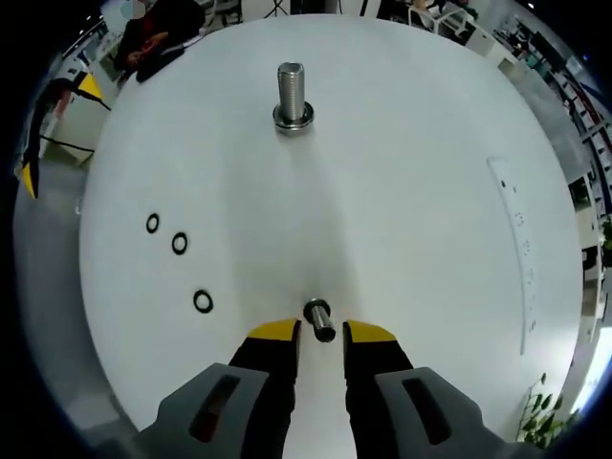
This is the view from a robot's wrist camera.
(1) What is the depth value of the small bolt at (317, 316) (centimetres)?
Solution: 12.8 cm
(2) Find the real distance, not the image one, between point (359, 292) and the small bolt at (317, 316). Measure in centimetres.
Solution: 3.6 cm
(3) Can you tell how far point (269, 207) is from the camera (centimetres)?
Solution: 15.3 cm
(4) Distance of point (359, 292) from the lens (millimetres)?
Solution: 144 mm
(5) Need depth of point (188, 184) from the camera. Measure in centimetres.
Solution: 15.5 cm
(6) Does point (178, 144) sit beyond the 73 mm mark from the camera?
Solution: yes
